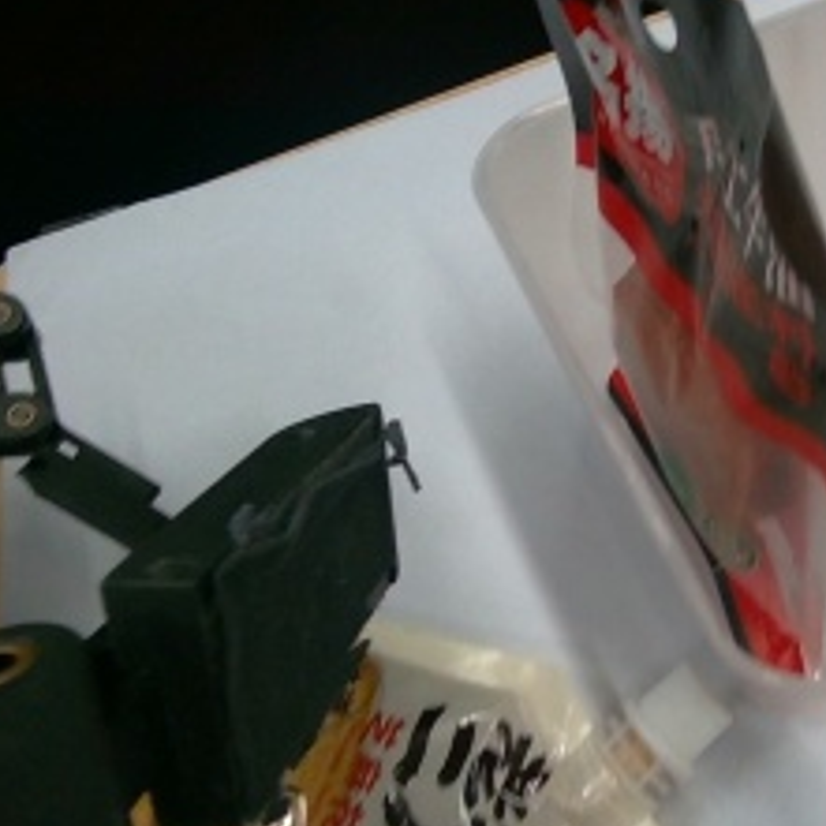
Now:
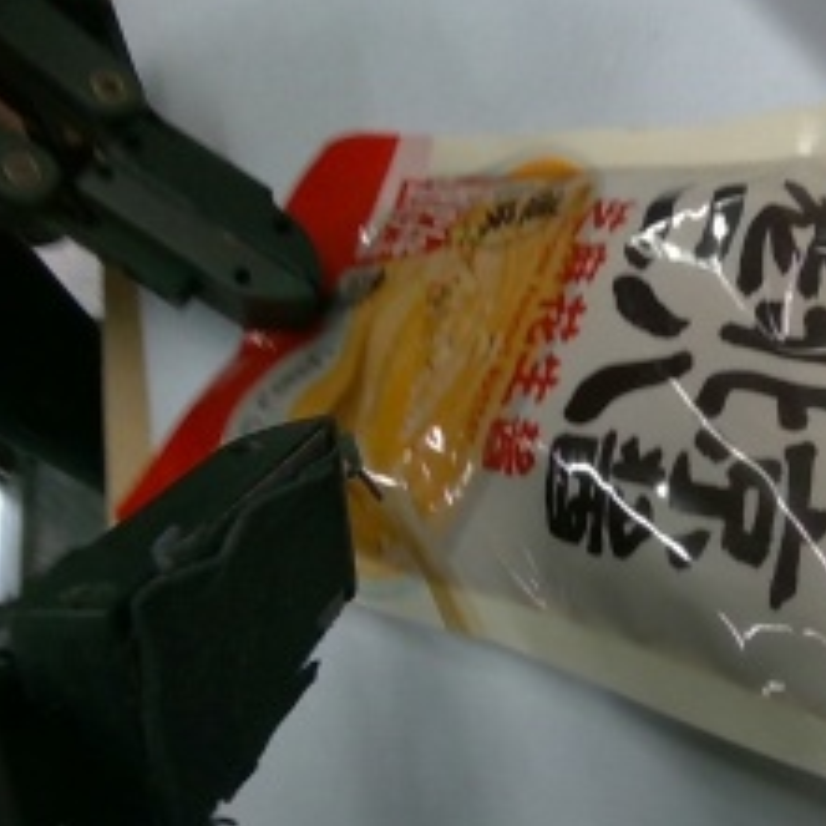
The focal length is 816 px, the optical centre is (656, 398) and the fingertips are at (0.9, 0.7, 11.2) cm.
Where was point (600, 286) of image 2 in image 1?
[375, 797]
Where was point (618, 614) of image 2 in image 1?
out of view
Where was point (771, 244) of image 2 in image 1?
[484, 778]
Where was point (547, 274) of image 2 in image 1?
[337, 775]
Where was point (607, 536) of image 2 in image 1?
out of view
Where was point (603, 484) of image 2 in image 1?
out of view
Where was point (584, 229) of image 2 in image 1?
[367, 741]
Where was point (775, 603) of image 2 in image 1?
out of view
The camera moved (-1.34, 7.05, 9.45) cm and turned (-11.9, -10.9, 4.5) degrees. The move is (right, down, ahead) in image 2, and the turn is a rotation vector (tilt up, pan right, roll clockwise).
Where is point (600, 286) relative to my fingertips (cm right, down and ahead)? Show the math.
Same point in image 1: (375, 797)
Lens distortion: small
With the camera's turn undone = (375, 797) rotated by (11.9, 10.9, -4.5) degrees = (576, 605)
Disparity in y = 605 - 286 = 319 px
Pixels from centre = 605 - 398 = 207 px
Depth = (focal length * move down - pixels from centre * move ahead) / disparity = (816 * 7.05 - 207 * 9.45) / 319 = (5752.8 - 1956.15) / 319 = 3796.65 / 319 = 11.9 cm
Right of the camera = (x - centre x) * depth / focal length = (600 - 656) * 11.9 / 816 = -0.8 cm
Down from the camera = (y - centre y) * depth / focal length = (286 - 398) * 11.9 / 816 = -1.6 cm
Offset = (right, down, depth) - fingertips = (-0.8, -1.6, 11.9) - (0.9, 0.7, 11.2) = (-1.7, -2.3, 0.7) cm
If I closed now, would that point be between the fingertips? no
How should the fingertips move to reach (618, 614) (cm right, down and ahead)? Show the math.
Same point in image 1: out of view, so can't triangulate
Depth by eye ≈ 10.6 cm
Right of the camera = (x - centre x) * depth / focal length = (618 - 656) * 10.6 / 816 = -0.5 cm
Down from the camera = (y - centre y) * depth / focal length = (614 - 398) * 10.6 / 816 = 2.8 cm
Offset = (right, down, depth) - fingertips = (-0.5, 2.8, 10.6) - (0.9, 0.7, 11.2) = (-1.4, 2.1, -0.6) cm
If I closed now, would that point be between the fingertips? no
